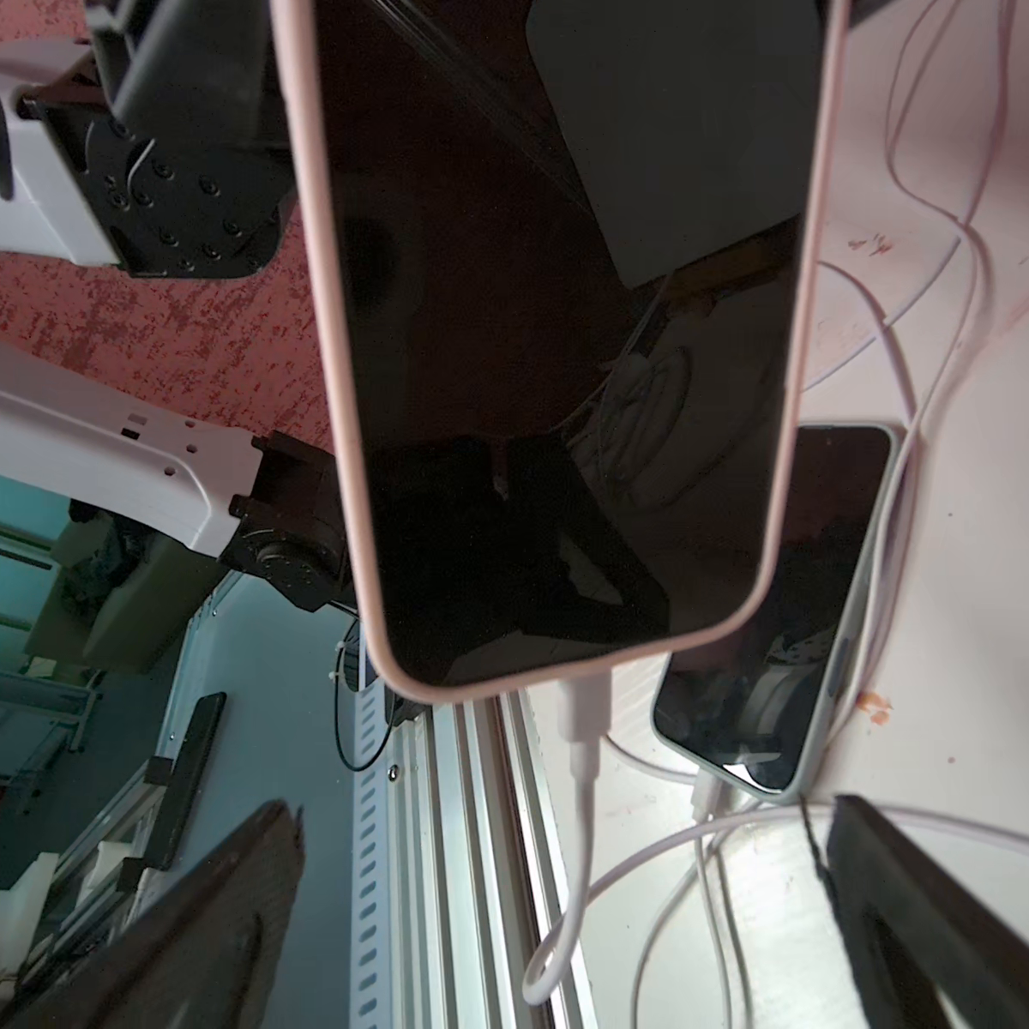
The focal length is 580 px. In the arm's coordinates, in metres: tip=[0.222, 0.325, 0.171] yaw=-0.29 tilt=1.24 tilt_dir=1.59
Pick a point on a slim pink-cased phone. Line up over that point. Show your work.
Slim pink-cased phone: at (320, 244)
Where the gripper would land: (878, 909)
Gap right in the picture ≈ 0.024 m (measured parallel to the ground, though from here the point appears left of the landing spot)
Gap up in the picture ≈ 0.049 m
Picture right, in the arm's axes = (cos(yaw), sin(yaw)) = (cos(-0.29), sin(-0.29)) = (0.958, -0.286)
Picture up, in the arm's axes = (-sin(yaw), cos(yaw)) = (0.286, 0.958)
Move = gap right * picture right + gap up * picture up = 0.024 * (0.958, -0.286) + 0.049 * (0.286, 0.958) = (0.037, 0.040) m
Target = tip + move = (0.222, 0.325) + (0.037, 0.040) = (0.259, 0.365) m
Length of the move = sqrt(0.037^2 + 0.040^2) = 0.054 m
Already lined up (within 0.02 m)? 0.054 >= 0.02, so no
